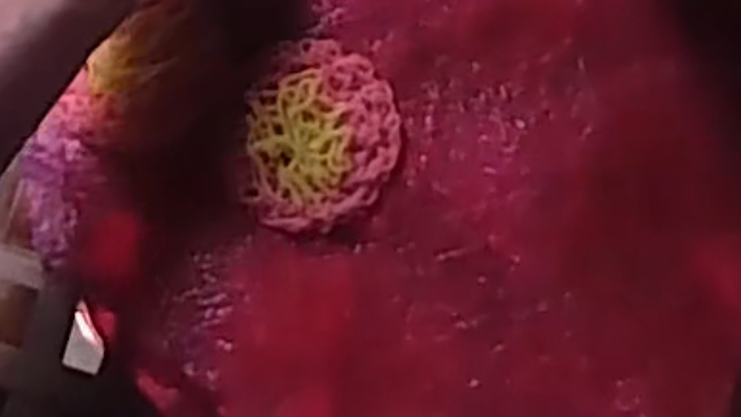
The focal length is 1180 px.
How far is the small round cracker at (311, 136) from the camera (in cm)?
51.1
